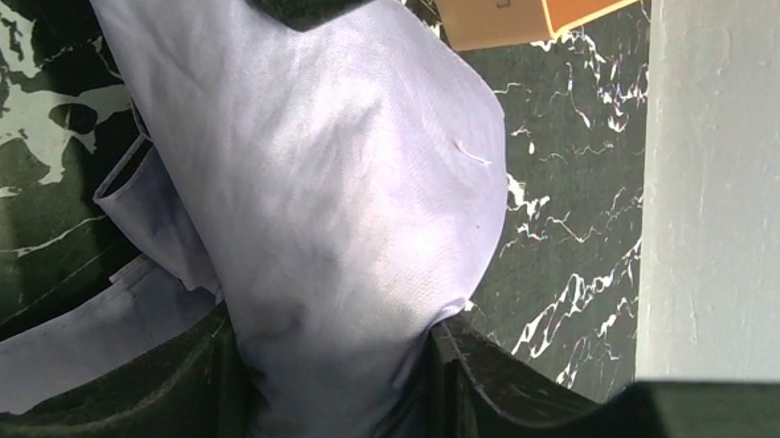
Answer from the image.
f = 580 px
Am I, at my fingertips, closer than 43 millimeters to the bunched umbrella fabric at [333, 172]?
No
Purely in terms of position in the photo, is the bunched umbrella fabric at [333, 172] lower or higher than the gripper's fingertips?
Higher
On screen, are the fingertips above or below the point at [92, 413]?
Above
